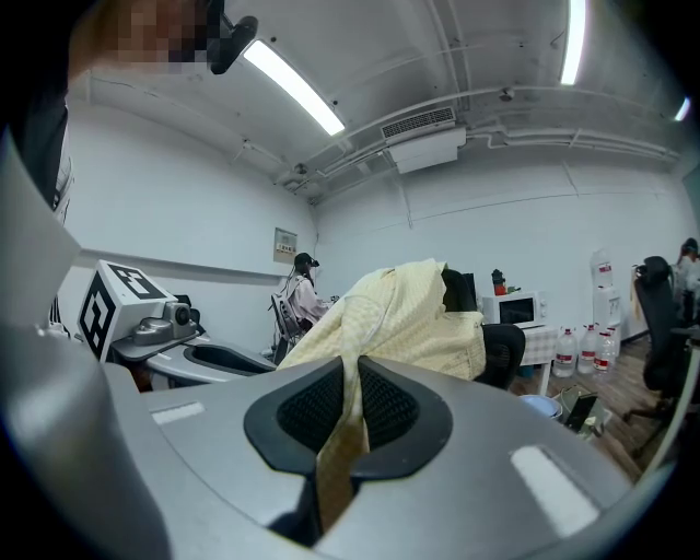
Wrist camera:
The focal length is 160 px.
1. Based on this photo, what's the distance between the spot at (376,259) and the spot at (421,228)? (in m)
0.819 m
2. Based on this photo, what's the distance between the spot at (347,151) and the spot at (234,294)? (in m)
2.603 m
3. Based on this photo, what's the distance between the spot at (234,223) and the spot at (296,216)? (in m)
1.206 m
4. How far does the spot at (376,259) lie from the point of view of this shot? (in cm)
255.2 cm
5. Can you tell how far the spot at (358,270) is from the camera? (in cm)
270.1 cm
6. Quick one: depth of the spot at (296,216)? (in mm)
2877 mm
